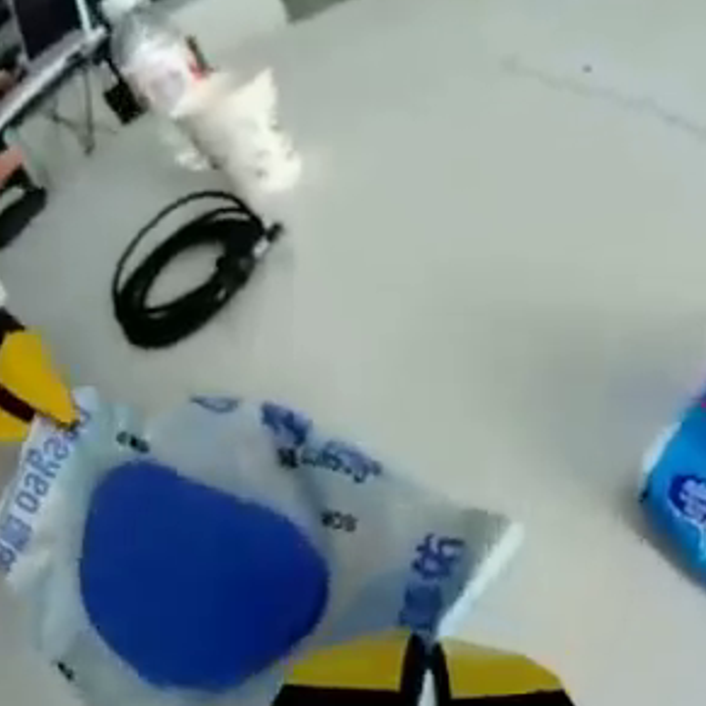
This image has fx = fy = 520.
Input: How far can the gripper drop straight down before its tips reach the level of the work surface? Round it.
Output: 3 centimeters
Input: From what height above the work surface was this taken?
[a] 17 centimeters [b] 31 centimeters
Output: a
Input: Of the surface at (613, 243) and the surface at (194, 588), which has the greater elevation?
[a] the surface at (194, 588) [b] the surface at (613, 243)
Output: a
